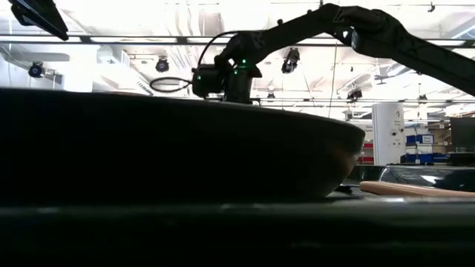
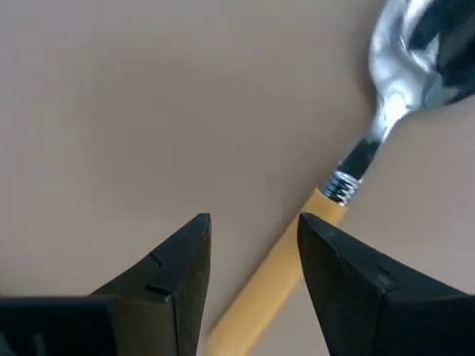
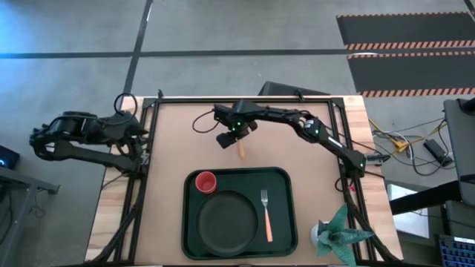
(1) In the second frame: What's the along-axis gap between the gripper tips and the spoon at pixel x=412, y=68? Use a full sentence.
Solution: The gripper's remaining advance to be level with the spoon at pixel x=412, y=68 is 2.6 centimeters.
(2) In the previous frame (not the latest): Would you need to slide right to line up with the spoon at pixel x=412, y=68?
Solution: yes
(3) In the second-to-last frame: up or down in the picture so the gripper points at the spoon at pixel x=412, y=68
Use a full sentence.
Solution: The gripper, to aim squarely at the spoon at pixel x=412, y=68, must move in the image up.
